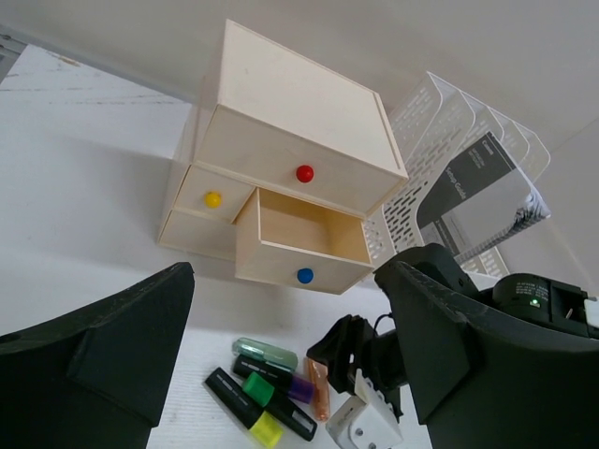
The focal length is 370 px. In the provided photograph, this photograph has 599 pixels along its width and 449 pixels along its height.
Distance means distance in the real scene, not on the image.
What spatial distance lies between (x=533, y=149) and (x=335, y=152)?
56.3cm

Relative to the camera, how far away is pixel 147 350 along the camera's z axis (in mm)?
109

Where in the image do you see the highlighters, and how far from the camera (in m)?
(265,389), 0.422 m

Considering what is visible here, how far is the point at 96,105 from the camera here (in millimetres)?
564

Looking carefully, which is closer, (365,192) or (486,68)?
(365,192)

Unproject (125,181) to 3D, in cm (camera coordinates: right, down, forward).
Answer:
(-24.8, -6.9, 51.3)

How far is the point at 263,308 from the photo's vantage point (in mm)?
509

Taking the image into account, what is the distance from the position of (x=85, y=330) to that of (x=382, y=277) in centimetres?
29.5

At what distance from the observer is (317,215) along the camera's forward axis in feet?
1.75

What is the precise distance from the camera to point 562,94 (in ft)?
2.53

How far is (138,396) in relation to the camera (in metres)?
0.10

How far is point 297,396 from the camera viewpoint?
0.45 meters

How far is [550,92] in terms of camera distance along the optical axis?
76.7 cm

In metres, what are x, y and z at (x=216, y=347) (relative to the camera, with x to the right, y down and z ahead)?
(-0.104, 0.143, 0.443)

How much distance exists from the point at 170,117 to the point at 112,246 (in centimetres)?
28.2

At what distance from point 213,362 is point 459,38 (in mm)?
675

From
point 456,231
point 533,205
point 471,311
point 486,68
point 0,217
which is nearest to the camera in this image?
point 471,311

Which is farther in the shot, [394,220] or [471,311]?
[394,220]
